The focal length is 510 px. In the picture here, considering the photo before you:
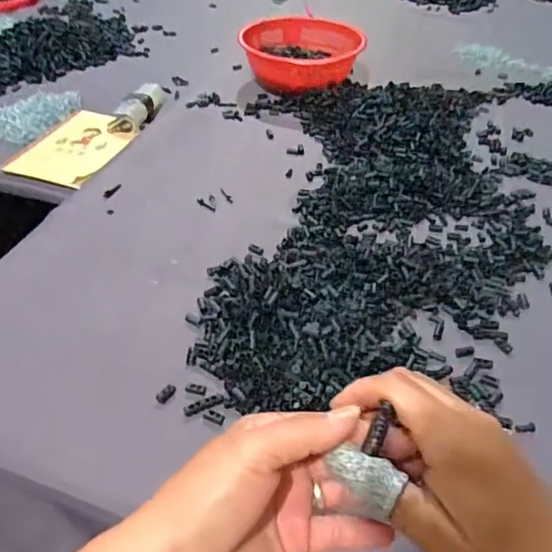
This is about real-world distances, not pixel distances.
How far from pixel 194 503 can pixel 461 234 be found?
56.1cm

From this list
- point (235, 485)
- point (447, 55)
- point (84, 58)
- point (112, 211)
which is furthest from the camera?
point (447, 55)

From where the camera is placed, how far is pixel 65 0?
1.520 metres

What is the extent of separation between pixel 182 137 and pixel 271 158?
0.163 metres

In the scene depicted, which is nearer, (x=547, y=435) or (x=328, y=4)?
(x=547, y=435)

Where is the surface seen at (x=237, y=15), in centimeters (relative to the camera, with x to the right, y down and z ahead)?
(-11.0, -74.0, 145.5)

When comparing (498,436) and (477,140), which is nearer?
(498,436)

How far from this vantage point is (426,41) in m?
1.532

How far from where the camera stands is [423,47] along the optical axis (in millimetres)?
1538

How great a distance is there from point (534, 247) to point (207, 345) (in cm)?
43.4

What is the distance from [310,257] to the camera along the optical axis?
1.992 feet

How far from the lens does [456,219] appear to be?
711mm

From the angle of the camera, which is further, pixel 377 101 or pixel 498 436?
pixel 377 101

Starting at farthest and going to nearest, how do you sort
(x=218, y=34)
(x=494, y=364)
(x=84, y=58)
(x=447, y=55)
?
1. (x=447, y=55)
2. (x=218, y=34)
3. (x=84, y=58)
4. (x=494, y=364)

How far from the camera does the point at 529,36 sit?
143.5 centimetres

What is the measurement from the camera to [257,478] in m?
0.234

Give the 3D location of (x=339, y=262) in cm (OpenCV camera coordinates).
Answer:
(7.4, -1.6, 60.6)

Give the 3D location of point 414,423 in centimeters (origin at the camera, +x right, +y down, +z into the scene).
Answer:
(6.7, 7.1, 24.8)

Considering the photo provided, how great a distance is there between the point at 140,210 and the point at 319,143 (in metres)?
0.324

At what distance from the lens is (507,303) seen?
583 mm

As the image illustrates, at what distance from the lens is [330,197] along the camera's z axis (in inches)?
28.26

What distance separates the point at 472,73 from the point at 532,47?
0.488 metres

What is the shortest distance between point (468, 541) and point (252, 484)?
0.327ft
